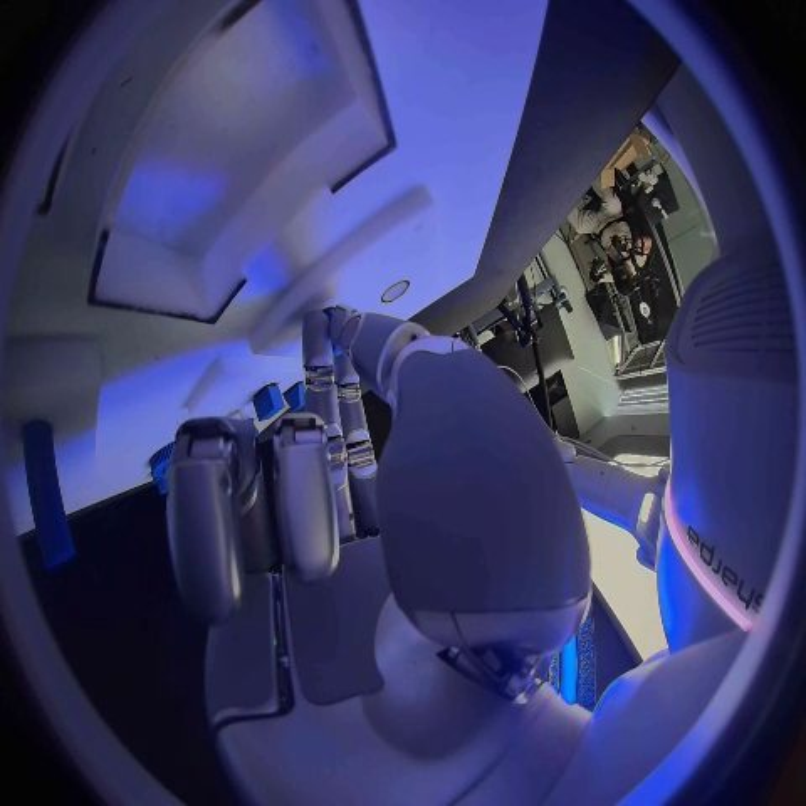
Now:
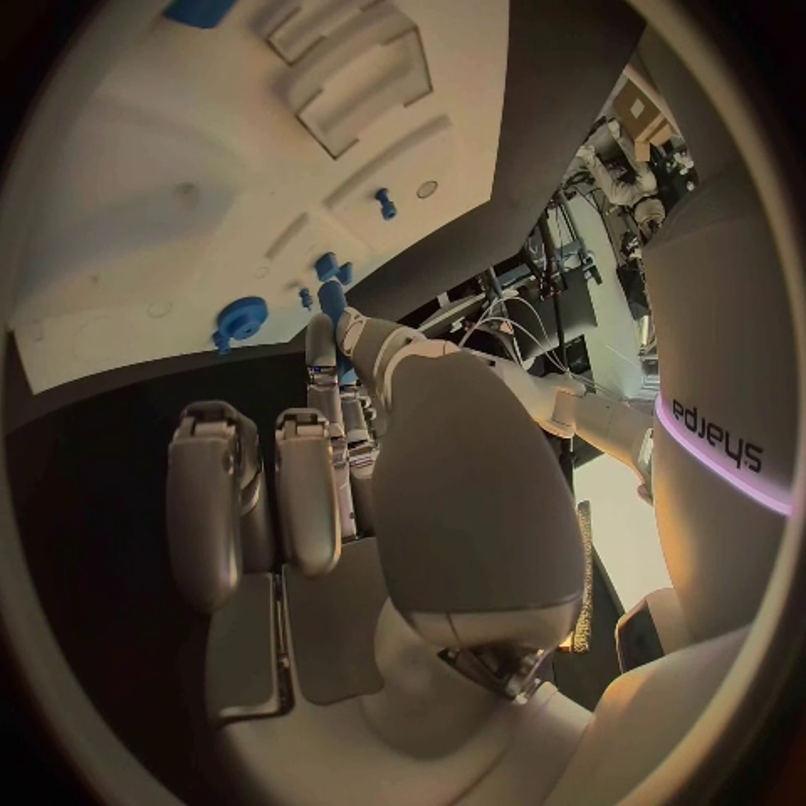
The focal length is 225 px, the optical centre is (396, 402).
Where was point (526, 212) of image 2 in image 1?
[509, 275]
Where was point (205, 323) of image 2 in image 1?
[139, 468]
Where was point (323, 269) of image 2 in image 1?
[264, 406]
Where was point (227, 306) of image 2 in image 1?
[159, 451]
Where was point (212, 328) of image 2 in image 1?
[149, 468]
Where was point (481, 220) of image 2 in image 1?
[461, 295]
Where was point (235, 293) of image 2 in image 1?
[164, 441]
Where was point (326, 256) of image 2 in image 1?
[267, 388]
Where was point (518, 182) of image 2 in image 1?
[506, 251]
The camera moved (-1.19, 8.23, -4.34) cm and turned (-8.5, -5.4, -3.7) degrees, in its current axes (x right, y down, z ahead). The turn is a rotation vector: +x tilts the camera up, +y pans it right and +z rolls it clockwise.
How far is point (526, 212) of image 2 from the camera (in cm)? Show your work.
Same point in image 1: (509, 275)
Lens distortion: too large to triangulate
Depth ≈ 32.5 cm
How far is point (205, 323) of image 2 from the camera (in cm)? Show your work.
Same point in image 1: (139, 468)
Lens distortion: too large to triangulate
Depth ≈ 18.8 cm
